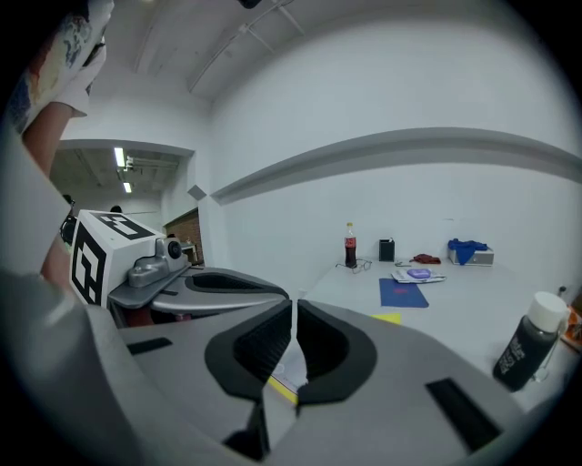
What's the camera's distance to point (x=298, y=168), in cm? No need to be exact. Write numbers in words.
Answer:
One hundred ten centimetres
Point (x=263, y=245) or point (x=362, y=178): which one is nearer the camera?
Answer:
Point (x=362, y=178)
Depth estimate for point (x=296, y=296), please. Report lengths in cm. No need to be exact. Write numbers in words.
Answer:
One hundred twenty-five centimetres
